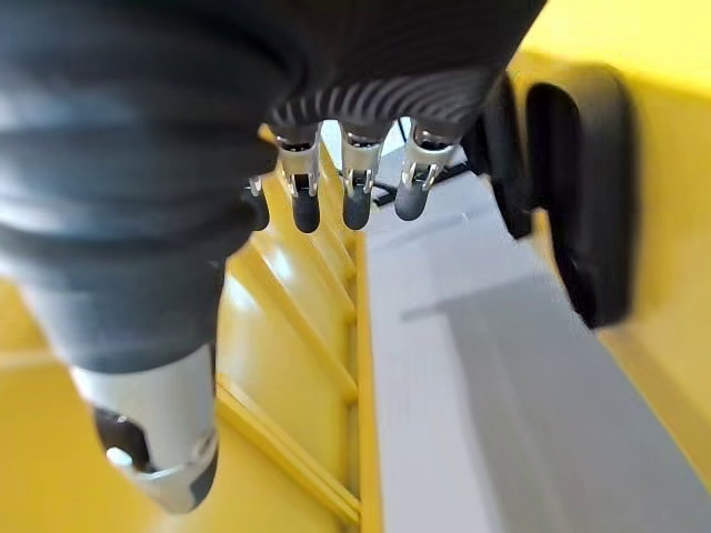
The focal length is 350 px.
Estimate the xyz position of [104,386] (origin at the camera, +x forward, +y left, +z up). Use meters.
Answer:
(0.072, 0.048, -0.021)

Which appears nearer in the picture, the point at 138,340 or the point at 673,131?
the point at 138,340

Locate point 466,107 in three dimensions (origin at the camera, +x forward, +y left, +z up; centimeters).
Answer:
(9.2, -3.3, 4.6)

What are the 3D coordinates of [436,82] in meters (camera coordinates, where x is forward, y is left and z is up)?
(0.081, -0.022, 0.046)

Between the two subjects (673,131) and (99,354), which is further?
(673,131)

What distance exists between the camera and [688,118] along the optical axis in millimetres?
155

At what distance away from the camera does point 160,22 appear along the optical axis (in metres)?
0.043

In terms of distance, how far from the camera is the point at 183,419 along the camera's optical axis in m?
0.084

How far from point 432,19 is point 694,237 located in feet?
0.621

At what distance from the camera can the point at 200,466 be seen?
0.094 metres

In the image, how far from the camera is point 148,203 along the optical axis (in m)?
0.054

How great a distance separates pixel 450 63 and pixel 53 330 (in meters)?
0.095

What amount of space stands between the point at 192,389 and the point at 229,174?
0.050 m

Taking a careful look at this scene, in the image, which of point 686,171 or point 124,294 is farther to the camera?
point 686,171

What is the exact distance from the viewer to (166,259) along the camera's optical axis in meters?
0.061

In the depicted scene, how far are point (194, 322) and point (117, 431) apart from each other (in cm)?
3.2

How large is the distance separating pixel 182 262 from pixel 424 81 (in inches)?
2.59

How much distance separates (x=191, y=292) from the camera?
6.8 cm

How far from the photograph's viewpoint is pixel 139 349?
69 mm

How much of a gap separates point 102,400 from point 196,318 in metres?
0.027

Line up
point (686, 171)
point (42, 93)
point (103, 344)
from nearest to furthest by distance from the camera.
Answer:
point (42, 93), point (103, 344), point (686, 171)

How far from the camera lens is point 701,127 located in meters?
0.150

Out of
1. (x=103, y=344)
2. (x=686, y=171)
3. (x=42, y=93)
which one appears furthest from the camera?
(x=686, y=171)
